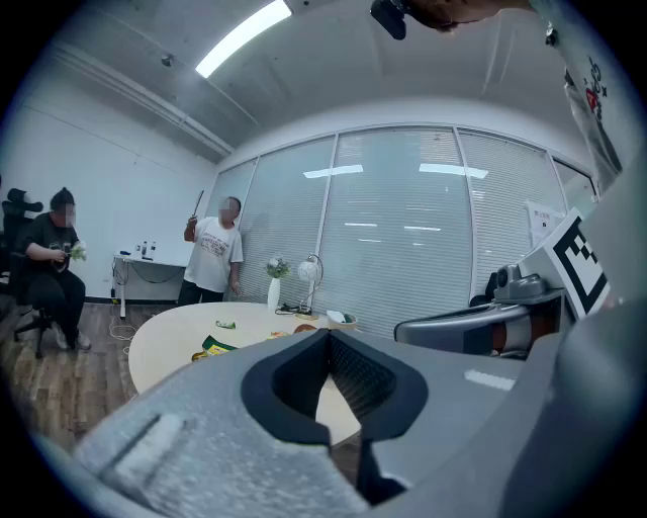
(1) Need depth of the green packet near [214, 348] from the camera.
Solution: 14.1 inches
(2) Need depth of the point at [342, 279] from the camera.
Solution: 42.2 inches
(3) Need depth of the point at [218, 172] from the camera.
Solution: 84.8 inches
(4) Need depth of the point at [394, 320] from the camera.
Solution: 35.0 inches
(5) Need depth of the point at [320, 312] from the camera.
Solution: 43.2 inches
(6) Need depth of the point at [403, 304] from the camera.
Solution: 34.8 inches
